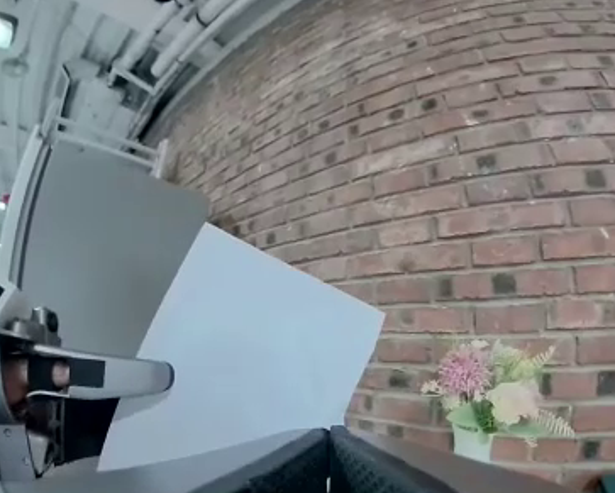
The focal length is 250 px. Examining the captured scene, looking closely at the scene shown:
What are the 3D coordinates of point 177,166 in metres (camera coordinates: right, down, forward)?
(-0.713, -0.455, 1.361)

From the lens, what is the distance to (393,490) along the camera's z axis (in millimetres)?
50

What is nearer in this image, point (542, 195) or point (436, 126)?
point (542, 195)

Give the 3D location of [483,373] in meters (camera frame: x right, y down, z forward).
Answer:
(0.200, 0.137, 0.227)

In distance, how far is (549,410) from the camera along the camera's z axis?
26.5cm

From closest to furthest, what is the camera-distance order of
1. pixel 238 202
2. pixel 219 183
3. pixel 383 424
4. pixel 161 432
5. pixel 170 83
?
pixel 161 432, pixel 383 424, pixel 238 202, pixel 219 183, pixel 170 83

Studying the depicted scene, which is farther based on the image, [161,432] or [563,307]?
[563,307]

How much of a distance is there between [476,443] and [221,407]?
0.309 m

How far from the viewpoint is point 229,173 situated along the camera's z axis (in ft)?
3.221

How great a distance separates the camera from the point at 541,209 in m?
0.367

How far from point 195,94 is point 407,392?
1.903 m

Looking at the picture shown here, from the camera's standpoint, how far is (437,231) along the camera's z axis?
1.557 ft

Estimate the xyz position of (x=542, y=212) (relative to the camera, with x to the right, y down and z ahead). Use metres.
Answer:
(0.419, -0.082, 0.364)

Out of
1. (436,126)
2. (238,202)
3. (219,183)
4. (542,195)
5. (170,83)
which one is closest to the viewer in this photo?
(542,195)

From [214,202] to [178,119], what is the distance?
3.325ft

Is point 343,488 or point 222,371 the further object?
point 222,371

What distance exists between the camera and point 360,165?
2.056 feet

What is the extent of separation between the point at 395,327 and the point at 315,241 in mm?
292

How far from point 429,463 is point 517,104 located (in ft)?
2.197

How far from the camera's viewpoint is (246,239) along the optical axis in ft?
2.698

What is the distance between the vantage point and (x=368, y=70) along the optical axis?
0.694m

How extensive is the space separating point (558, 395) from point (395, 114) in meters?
0.689

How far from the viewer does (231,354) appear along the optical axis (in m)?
0.200
